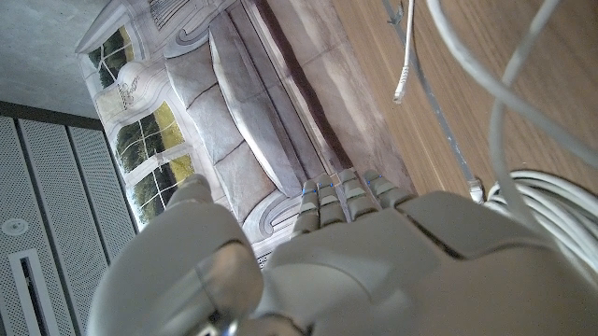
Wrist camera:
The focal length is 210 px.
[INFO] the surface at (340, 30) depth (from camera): 22.7 inches.
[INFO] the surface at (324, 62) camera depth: 22.9 inches.
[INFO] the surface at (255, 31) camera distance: 24.8 inches.
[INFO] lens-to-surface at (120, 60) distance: 30.0 inches.
